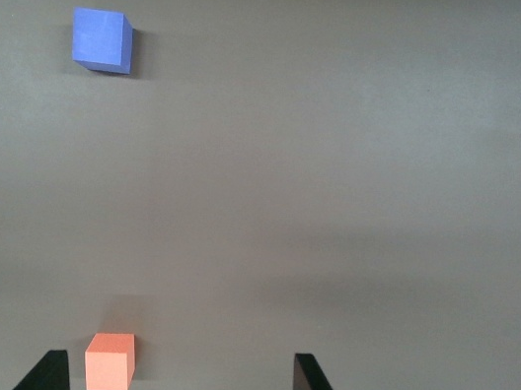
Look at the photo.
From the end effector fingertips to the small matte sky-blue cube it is 16.7 inches.
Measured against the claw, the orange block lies left.
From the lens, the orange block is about 21.5 inches away.
